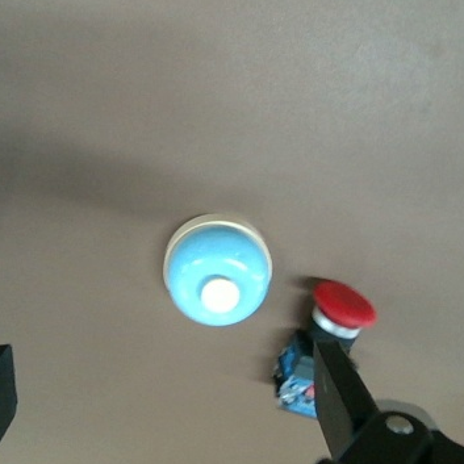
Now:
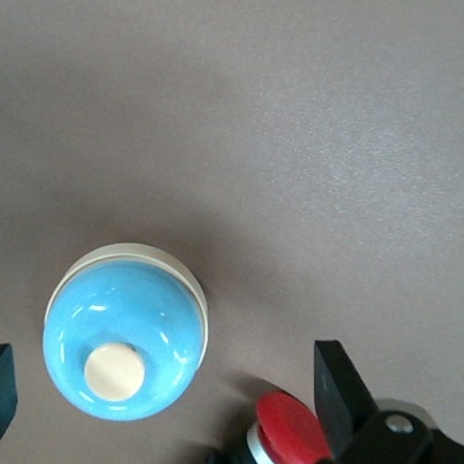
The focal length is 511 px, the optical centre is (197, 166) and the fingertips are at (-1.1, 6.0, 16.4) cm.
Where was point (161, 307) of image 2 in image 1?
[235, 250]
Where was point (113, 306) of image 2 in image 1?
[206, 258]
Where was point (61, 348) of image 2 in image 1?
[183, 291]
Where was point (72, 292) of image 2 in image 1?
[179, 256]
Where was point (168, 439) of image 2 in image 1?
[263, 329]
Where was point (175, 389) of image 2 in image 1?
[259, 297]
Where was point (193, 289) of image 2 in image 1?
[252, 233]
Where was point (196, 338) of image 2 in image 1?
[263, 262]
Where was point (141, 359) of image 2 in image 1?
[233, 283]
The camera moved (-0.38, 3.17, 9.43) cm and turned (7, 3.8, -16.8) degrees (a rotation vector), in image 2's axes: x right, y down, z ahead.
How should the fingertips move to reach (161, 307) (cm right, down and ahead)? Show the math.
Match in image 1: (235, 250)
Lens distortion: small, but the point shifts too little to triangulate reliably
Depth by eye ≈ 17.4 cm
Right of the camera = (x − centre x) × depth / focal length = (161 − 197) × 17.4 / 511 = -1.2 cm
Down from the camera = (y − centre y) × depth / focal length = (307 − 166) × 17.4 / 511 = 4.8 cm
From the fingertips = (right, down, depth) − fingertips = (-1.2, 4.8, 17.4) − (-1.1, 6.0, 16.4) = (-0.1, -1.2, 1.0) cm
Would closing now pinch that exact spot? maybe
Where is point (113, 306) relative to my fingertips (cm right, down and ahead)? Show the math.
Match in image 1: (206, 258)
Lens distortion: small
Without the rotation = (206, 258) rotated by (-7, -3.8, 16.8) degrees = (135, 317)
Shift in x = 135 − 113 = 22 px
Pixels from centre = 135 − 197 = -62 px
Depth = (focal length × move right − pixels from centre × move ahead) / shift = (511 × (-0.38) − (-62) × 9.43) / 22 = (-194.18 − (-584.66)) / 22 = 390.48 / 22 = 17.7 cm
Right of the camera = (x − centre x) × depth / focal length = (113 − 197) × 17.7 / 511 = -2.9 cm
Down from the camera = (y − centre y) × depth / focal length = (306 − 166) × 17.7 / 511 = 4.8 cm
From the fingertips = (right, down, depth) − fingertips = (-2.9, 4.8, 17.7) − (-1.1, 6.0, 16.4) = (-1.8, -1.2, 1.3) cm
Would closing now pinch that exact spot? no
